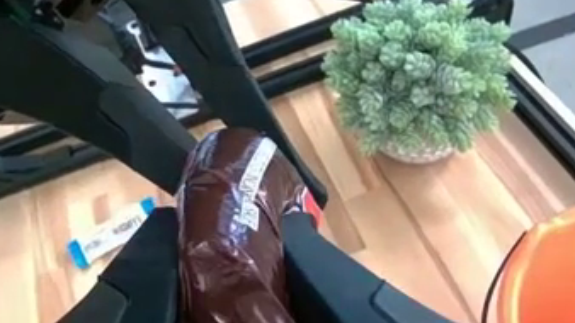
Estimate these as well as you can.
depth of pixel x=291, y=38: 26.0 inches
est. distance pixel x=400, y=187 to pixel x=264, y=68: 8.5 inches
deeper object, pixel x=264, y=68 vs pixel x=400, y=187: Pixel x=264, y=68
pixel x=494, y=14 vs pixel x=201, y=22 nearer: Pixel x=201, y=22
